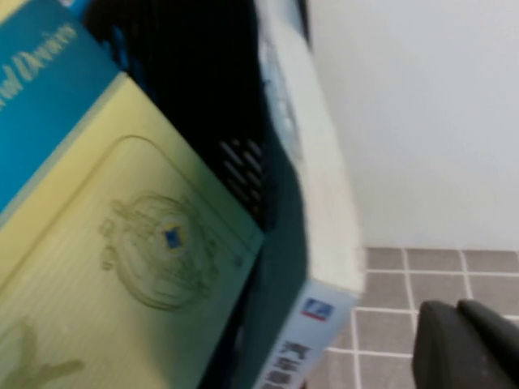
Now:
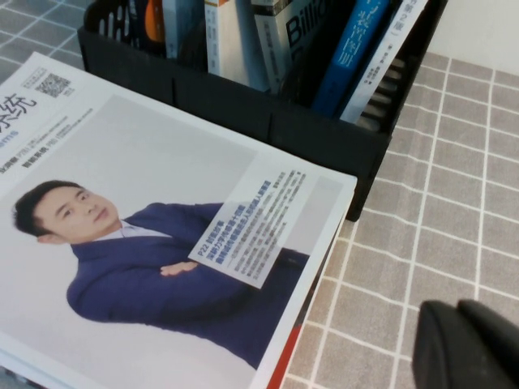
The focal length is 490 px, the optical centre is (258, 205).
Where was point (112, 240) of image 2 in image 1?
out of view
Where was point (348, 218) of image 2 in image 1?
out of view
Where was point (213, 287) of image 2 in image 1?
out of view
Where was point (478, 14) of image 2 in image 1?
[361, 204]
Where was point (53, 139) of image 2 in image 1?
out of view
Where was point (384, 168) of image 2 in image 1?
out of view
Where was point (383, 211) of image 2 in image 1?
out of view
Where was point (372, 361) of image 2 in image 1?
out of view
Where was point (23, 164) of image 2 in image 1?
out of view
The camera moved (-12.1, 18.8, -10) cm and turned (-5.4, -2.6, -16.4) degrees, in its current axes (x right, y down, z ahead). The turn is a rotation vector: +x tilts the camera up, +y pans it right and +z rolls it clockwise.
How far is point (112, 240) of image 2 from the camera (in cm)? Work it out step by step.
In image 1: out of view, so can't triangulate
Depth ≈ 31.8 cm
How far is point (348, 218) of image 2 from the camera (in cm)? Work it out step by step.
In image 1: out of view, so can't triangulate
Depth ≈ 40.0 cm
